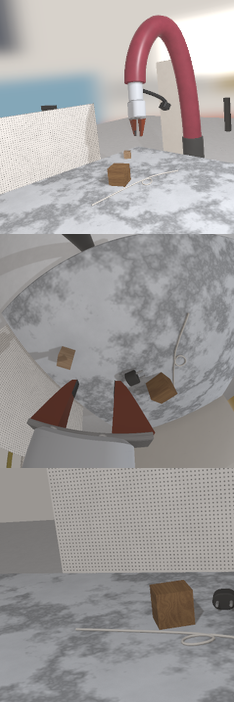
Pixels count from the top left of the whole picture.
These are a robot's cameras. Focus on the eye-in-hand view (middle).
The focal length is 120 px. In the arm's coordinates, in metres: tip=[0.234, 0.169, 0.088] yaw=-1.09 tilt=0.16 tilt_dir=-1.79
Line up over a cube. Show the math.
Cube: pixel (65, 357)
Spot straight below the gripper: (98, 339)
Error right in the image ≈ -0.056 m
Error up in the image ≈ -0.012 m
Image right, in the arm's axes = (cos(yaw), sin(yaw)) = (cos(-1.09), sin(-1.09)) = (0.462, -0.887)
Image up, in the arm's axes = (-sin(yaw), cos(yaw)) = (0.887, 0.462)
Move = error right × image right + error up × image up = -0.056 × (0.462, -0.887) + (-0.012) × (0.887, 0.462) = (-0.037, 0.044) m
Goal = tip + move = (0.234, 0.169) + (-0.037, 0.044) = (0.197, 0.213) m
Distance to move = √((-0.037)² + 0.044²) = 0.057 m
Lined up before moving (within 0.02 m)? 0.057 ≥ 0.02, so no
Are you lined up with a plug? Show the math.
Plug: pixel (133, 377)
Spot straight below the gripper: (98, 339)
Error right in the image ≈ 0.058 m
Error up in the image ≈ -0.080 m
Image right, in the arm's axes = (cos(yaw), sin(yaw)) = (cos(-1.09), sin(-1.09)) = (0.462, -0.887)
Image up, in the arm's axes = (-sin(yaw), cos(yaw)) = (0.887, 0.462)
Move = error right × image right + error up × image up = 0.058 × (0.462, -0.887) + (-0.080) × (0.887, 0.462) = (-0.044, -0.088) m
Goal = tip + move = (0.234, 0.169) + (-0.044, -0.088) = (0.190, 0.081) m
Distance to move = √((-0.044)² + (-0.088)²) = 0.098 m
Lined up (within 0.02 m)? 0.098 ≥ 0.02, so no
